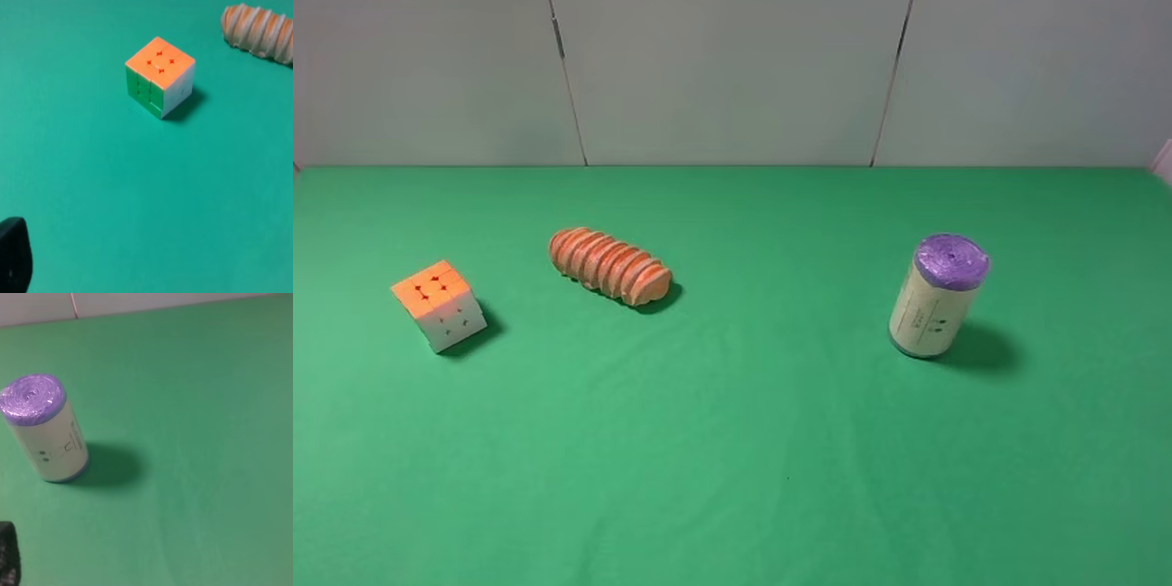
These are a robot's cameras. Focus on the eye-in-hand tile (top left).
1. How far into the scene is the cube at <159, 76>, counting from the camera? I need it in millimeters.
about 396 millimeters
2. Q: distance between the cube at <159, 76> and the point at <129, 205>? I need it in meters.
about 0.140 meters
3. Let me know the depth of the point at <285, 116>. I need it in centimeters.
about 43.7 centimeters
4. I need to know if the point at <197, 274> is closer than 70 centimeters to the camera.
yes
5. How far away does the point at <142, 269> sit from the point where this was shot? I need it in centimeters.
about 34.8 centimeters
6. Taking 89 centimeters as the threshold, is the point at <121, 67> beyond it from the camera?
no
